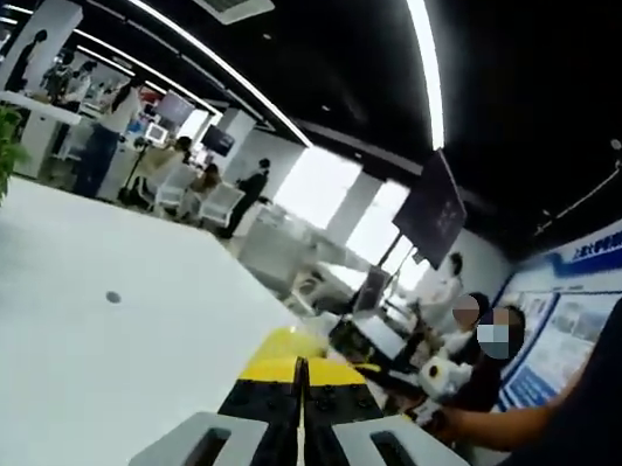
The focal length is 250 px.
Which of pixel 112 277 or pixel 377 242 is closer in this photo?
pixel 112 277

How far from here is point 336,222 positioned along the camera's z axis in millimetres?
4862

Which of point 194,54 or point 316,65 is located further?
point 194,54

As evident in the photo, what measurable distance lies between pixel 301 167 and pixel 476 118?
406.9cm

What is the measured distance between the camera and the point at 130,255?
60.0 cm

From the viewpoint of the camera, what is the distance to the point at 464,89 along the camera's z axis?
1.618 metres

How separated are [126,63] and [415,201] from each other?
6599mm

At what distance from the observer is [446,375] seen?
307mm

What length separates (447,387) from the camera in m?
0.296

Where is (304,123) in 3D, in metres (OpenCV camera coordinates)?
(-0.114, -2.173, 4.561)

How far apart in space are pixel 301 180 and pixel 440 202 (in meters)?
4.618

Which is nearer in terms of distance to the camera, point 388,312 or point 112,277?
point 112,277

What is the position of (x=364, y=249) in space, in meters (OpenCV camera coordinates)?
(0.988, 0.303, 4.524)

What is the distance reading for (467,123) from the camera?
2.028m

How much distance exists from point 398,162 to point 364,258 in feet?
5.956

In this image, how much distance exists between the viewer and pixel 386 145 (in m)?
3.849

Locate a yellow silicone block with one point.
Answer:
(288, 343)

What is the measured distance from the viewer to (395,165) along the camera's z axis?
384.1cm
